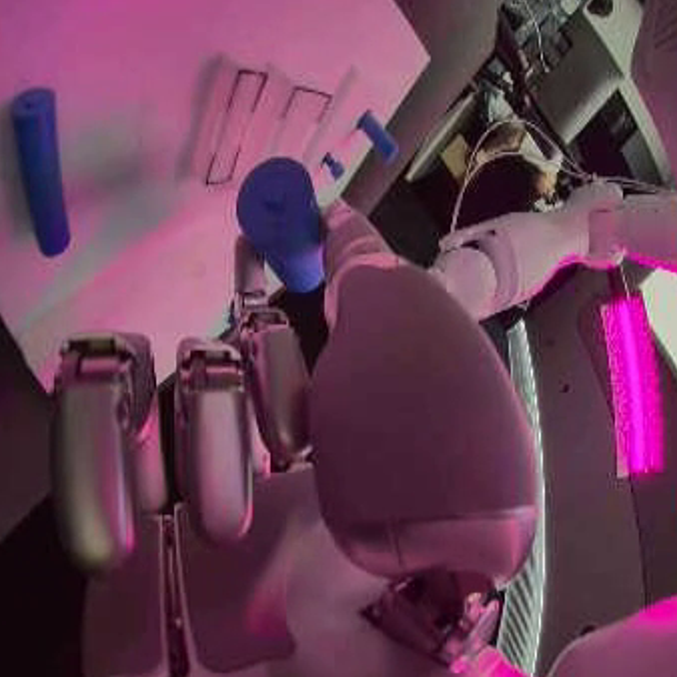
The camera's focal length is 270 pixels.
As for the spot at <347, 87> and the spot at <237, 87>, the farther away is the spot at <347, 87>.
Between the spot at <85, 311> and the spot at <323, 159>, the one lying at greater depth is the spot at <323, 159>.
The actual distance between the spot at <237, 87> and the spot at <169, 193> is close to 0.06 m.
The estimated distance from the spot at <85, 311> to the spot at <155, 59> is 0.12 m.
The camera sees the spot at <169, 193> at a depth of 0.12 m.
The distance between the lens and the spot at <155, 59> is 0.06 m.
